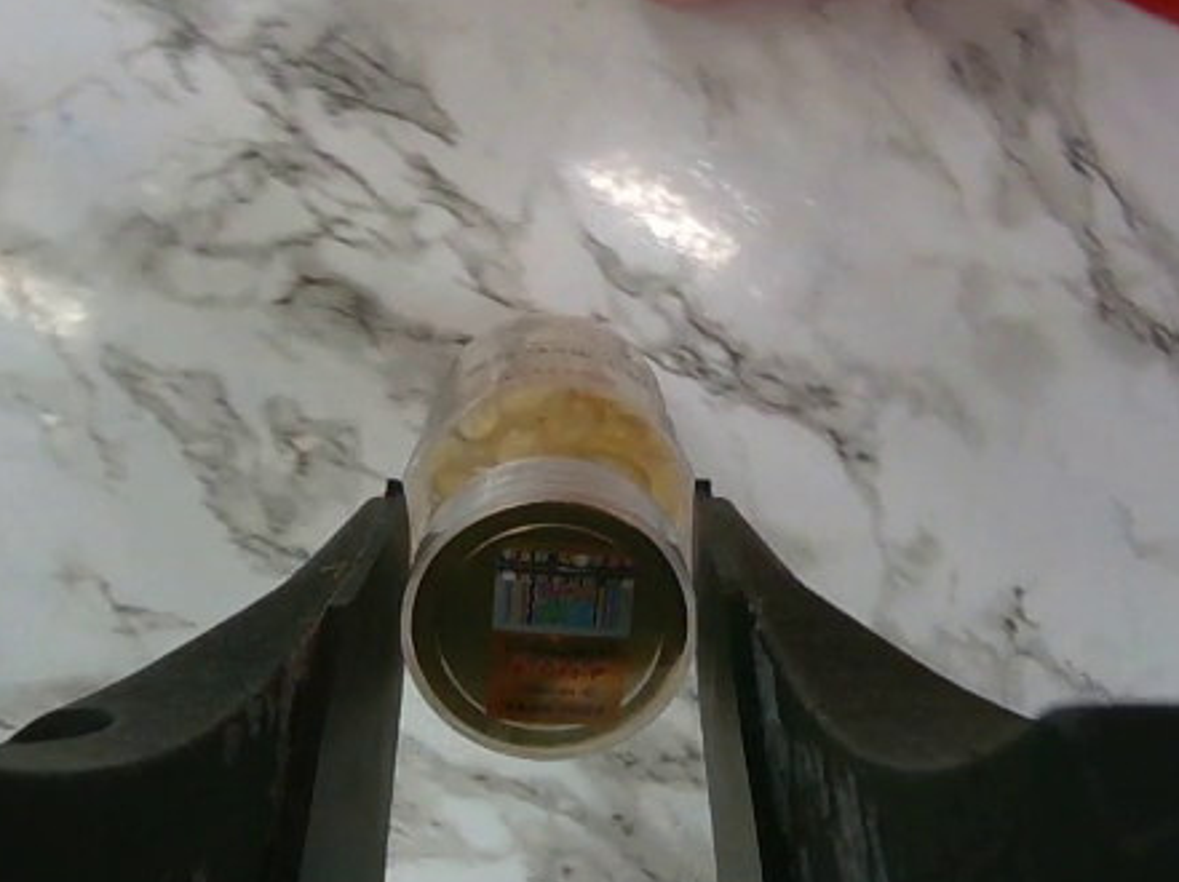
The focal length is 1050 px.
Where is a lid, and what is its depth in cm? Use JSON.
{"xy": [546, 616], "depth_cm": 13.7}
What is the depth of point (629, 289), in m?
0.273
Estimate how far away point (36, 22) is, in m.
0.241
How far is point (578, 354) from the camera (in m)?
0.183
